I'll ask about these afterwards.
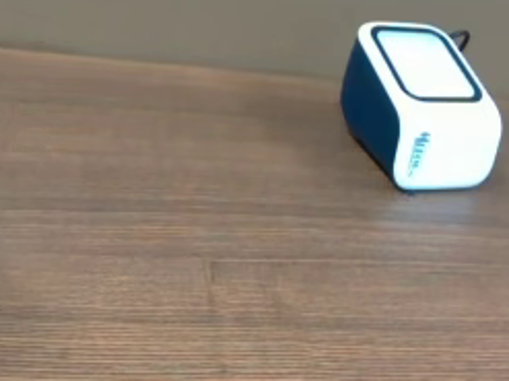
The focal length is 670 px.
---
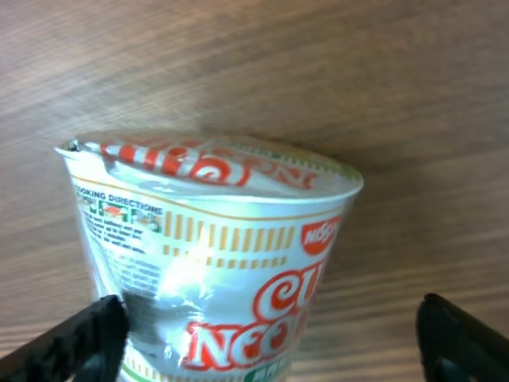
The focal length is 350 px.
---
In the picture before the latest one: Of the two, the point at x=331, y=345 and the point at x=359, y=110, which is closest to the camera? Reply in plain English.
Between the point at x=331, y=345 and the point at x=359, y=110, the one closer to the camera is the point at x=331, y=345.
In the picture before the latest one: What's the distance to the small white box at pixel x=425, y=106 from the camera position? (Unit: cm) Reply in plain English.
The z-distance from the camera to the small white box at pixel x=425, y=106 is 48.4 centimetres.
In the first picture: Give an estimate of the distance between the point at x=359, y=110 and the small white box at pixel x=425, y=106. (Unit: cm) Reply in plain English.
The straight-line distance between the point at x=359, y=110 and the small white box at pixel x=425, y=106 is 6.4 centimetres.
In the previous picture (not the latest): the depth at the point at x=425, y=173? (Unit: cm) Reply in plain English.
The z-distance from the camera to the point at x=425, y=173 is 49.7 centimetres.
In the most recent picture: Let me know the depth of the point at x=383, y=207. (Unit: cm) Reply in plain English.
The camera sees the point at x=383, y=207 at a depth of 15.8 centimetres.
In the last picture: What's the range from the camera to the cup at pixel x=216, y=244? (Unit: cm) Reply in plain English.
Relative to the camera, the cup at pixel x=216, y=244 sits at a depth of 8.8 centimetres.
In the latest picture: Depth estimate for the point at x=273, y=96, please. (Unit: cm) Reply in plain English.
The point at x=273, y=96 lies at roughly 16.3 centimetres from the camera.
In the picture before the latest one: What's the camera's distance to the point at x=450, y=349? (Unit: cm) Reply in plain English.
The z-distance from the camera to the point at x=450, y=349 is 37.2 centimetres.
